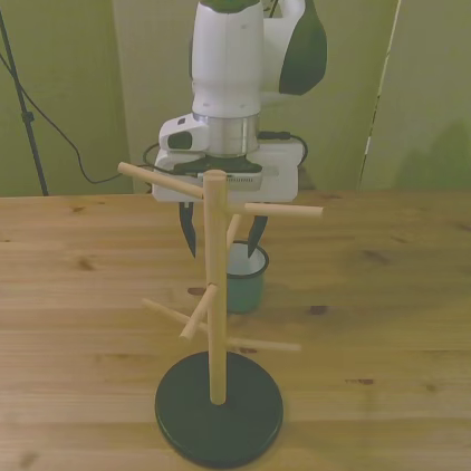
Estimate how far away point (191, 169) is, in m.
0.589
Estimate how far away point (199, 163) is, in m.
0.585
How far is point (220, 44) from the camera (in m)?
0.487
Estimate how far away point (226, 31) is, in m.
0.481
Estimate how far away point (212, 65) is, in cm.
50.0
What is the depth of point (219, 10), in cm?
48.0
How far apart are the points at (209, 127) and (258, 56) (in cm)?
9.8
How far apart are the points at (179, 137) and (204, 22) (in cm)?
13.4
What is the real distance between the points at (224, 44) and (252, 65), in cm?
4.1
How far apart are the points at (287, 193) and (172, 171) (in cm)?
15.9
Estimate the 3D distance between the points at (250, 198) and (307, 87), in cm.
16.4
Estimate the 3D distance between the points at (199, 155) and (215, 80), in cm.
9.9
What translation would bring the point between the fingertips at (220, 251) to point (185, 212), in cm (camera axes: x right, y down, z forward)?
-5.4, -5.8, -4.2
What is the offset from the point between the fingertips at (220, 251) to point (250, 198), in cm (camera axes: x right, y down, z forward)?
3.5, -7.7, -6.5
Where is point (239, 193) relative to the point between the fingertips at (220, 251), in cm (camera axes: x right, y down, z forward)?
1.9, -8.3, -6.8
